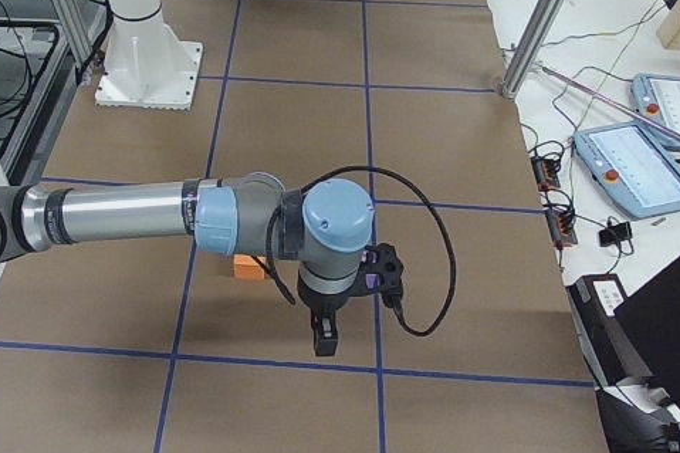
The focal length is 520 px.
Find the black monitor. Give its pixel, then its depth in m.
(665, 435), 0.985 m
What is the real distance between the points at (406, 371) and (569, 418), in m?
0.297
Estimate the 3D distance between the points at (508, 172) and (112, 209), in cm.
98.4
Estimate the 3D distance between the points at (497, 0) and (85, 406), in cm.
183.0
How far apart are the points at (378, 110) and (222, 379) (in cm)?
81.2
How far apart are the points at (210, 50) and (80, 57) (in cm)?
36.6
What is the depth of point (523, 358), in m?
1.016
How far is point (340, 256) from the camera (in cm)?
57.1
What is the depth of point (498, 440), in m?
0.932
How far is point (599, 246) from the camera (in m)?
1.278
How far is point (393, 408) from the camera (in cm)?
96.1
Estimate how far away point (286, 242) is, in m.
0.566
